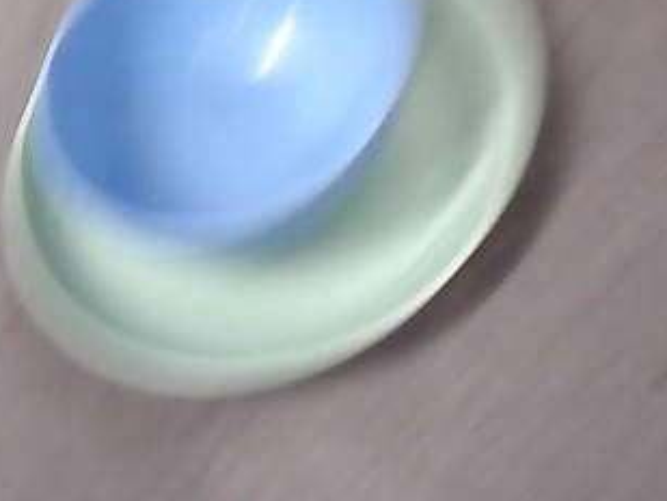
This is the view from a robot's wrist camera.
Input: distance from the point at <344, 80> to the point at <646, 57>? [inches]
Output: 4 inches
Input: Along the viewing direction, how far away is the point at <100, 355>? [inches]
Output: 15 inches
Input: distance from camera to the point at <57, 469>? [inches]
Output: 14 inches
